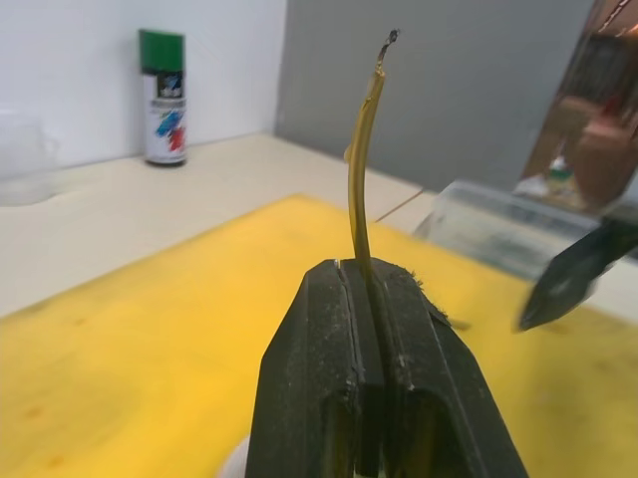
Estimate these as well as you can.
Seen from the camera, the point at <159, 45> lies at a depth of 20.8 in.
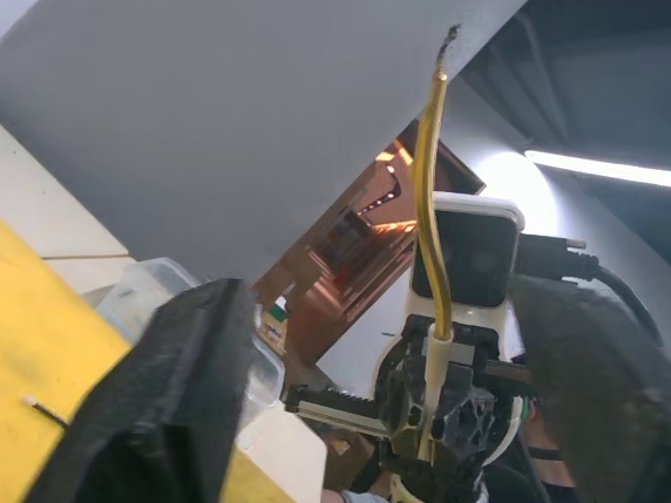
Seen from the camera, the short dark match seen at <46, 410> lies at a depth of 10.8 in.
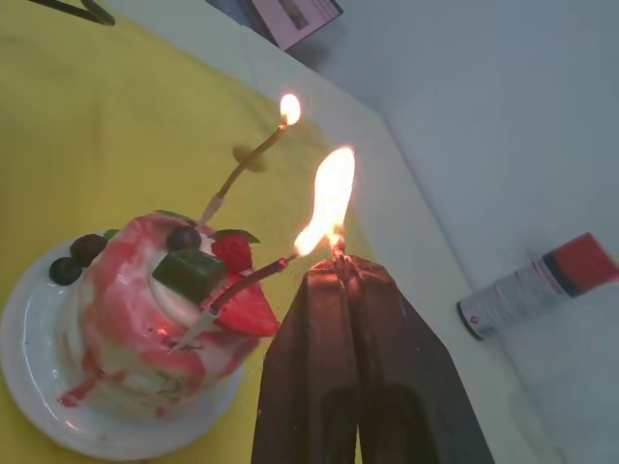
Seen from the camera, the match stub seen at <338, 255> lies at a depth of 3.9 in.
